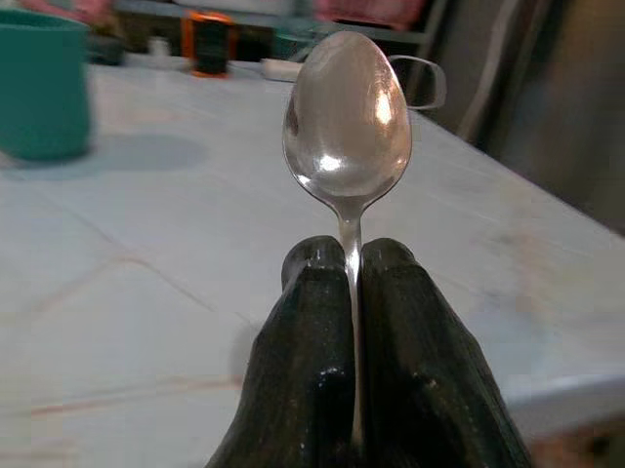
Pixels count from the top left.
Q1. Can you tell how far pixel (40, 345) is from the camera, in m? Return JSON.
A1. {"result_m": 0.164}

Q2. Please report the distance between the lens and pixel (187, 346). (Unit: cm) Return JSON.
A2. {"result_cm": 17.4}

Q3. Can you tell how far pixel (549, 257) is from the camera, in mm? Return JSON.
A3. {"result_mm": 294}

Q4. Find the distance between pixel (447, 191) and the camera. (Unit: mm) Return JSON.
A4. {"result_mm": 382}

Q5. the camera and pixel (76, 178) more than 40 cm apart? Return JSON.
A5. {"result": false}

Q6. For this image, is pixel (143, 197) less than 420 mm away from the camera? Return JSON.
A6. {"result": true}

